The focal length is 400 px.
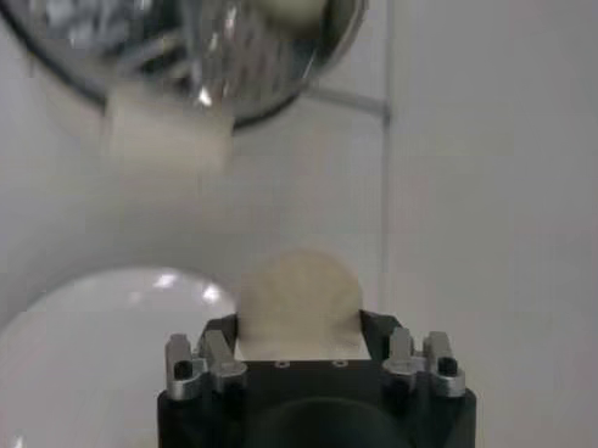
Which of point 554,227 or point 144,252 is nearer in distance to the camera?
point 144,252

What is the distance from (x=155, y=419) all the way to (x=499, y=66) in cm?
73.8

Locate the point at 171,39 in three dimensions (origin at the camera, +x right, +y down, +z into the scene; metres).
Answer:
(-0.106, -0.153, 0.331)

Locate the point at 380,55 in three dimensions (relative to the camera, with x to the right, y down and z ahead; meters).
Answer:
(0.121, -0.251, 0.606)

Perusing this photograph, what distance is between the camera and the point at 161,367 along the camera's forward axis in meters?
0.427

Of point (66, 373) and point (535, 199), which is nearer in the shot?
point (66, 373)

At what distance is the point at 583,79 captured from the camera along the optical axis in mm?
791

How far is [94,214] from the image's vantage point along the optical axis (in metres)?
0.416

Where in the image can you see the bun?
[299,292]

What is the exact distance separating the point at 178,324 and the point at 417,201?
37.0 centimetres

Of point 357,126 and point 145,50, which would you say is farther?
point 357,126

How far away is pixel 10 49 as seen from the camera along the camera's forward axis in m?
0.399

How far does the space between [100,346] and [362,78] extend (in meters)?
0.485

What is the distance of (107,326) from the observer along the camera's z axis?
0.408 m

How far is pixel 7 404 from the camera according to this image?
1.189 feet

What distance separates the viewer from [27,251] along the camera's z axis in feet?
1.269

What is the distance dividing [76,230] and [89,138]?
0.330 feet

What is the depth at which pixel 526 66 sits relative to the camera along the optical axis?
28.46 inches
